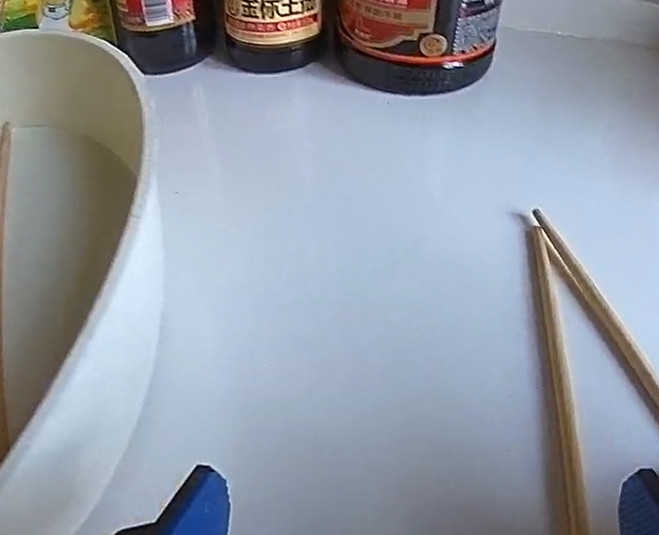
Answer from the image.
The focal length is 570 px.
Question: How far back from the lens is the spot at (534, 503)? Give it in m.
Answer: roughly 0.18 m

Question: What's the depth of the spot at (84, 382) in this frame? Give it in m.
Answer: roughly 0.13 m

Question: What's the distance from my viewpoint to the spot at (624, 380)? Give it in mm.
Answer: roughly 209 mm

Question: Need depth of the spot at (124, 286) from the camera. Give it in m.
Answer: roughly 0.15 m

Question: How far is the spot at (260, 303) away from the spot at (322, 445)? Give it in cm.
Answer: roughly 7 cm

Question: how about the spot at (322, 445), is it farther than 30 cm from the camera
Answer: no

